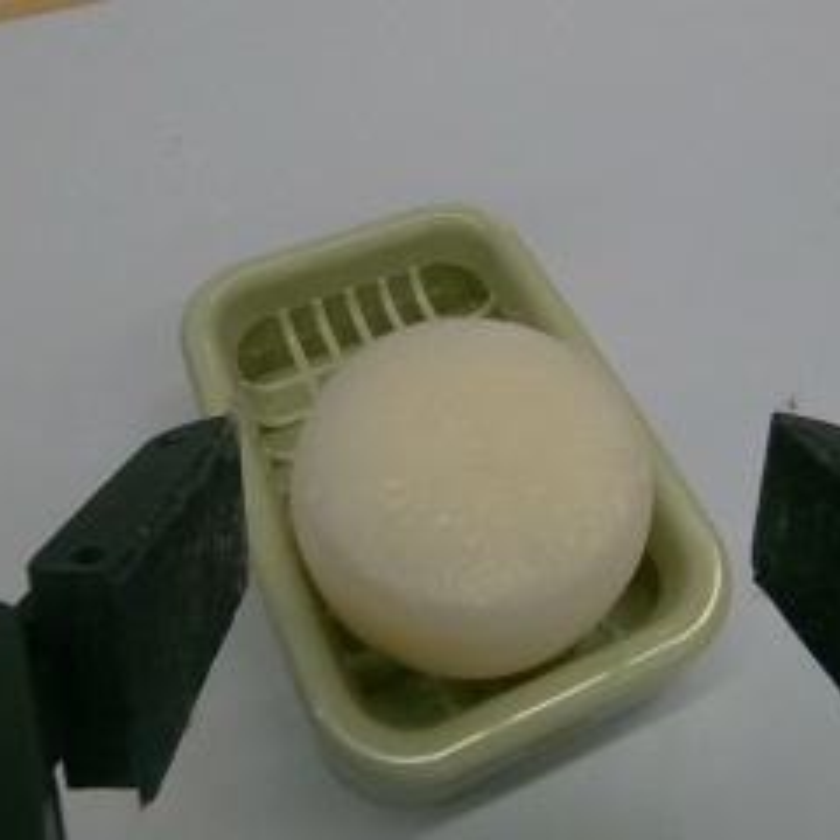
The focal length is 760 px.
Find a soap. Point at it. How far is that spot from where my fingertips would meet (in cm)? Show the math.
Where the fingertips would meet: pixel (485, 470), depth: about 11.4 cm
Soap: pixel (470, 491), depth: about 13.0 cm
Forward = object depth - fingertip depth = 13.0 - 11.4 = 1.6 cm
Right of the fingertips: about -0.1 cm
Down from the fingertips: about 0.5 cm
Total distance = sqrt(forward^2 + right^2 + down^2) = sqrt(1.6^2 + (-0.1)^2 + 0.5^2) = 1.7 cm
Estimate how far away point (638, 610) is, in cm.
15.2
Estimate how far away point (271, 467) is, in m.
0.167
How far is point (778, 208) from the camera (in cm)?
23.4
